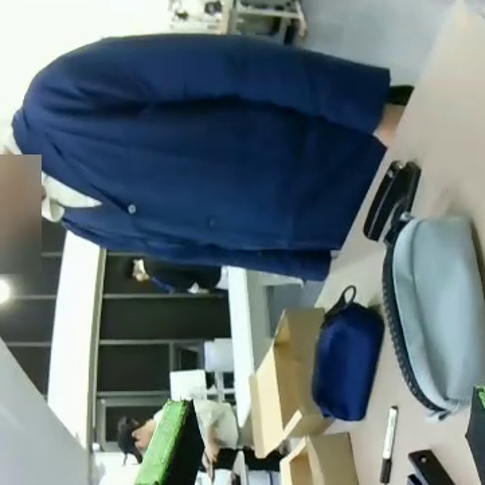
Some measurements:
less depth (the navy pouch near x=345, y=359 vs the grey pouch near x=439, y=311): the grey pouch
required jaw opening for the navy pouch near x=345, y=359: 10.1 cm
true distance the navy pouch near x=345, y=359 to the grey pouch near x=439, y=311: 30.3 cm
